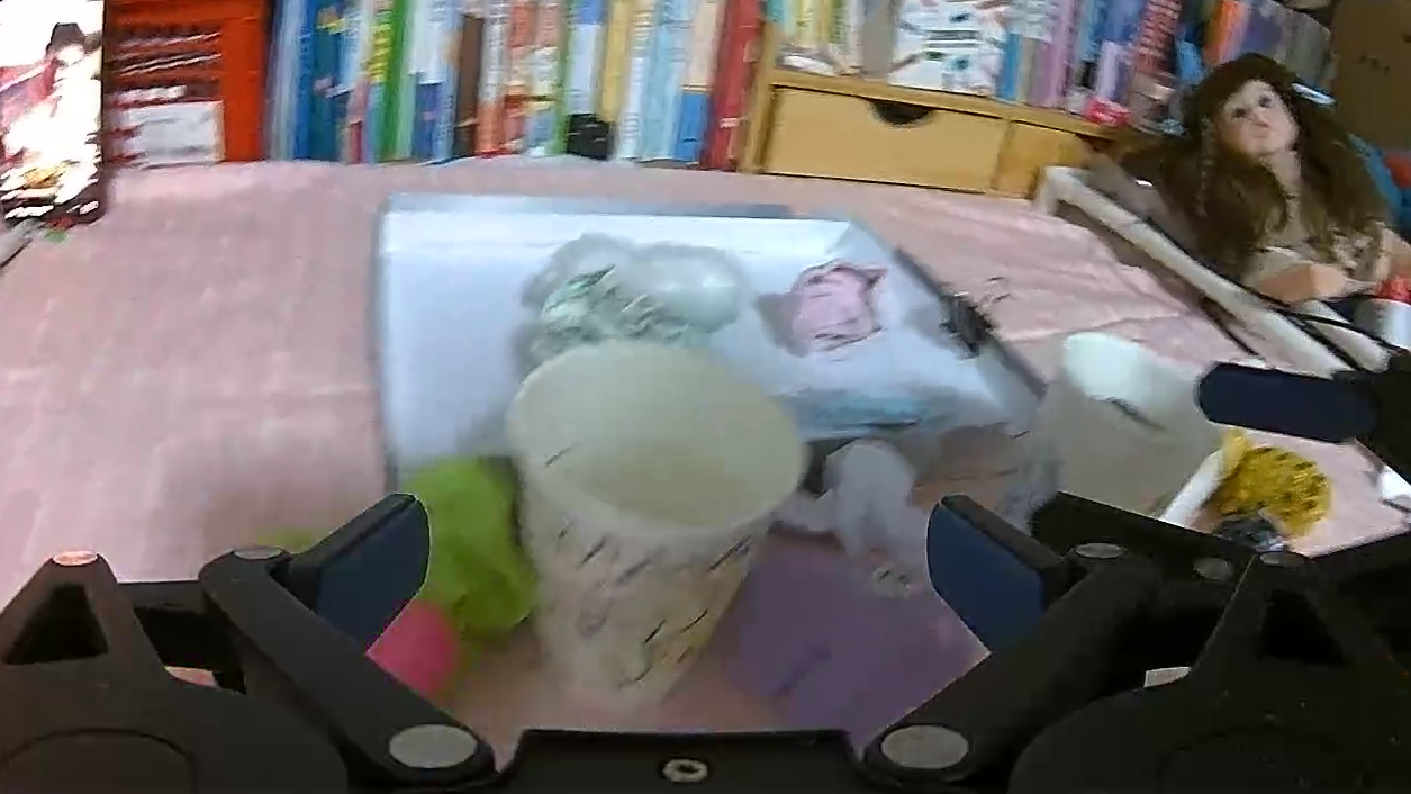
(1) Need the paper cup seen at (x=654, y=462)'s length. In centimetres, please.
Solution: ~9.5 cm
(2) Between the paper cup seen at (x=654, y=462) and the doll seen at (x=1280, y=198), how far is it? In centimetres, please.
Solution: ~57.7 cm
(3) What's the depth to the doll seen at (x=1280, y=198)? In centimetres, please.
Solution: ~53.6 cm
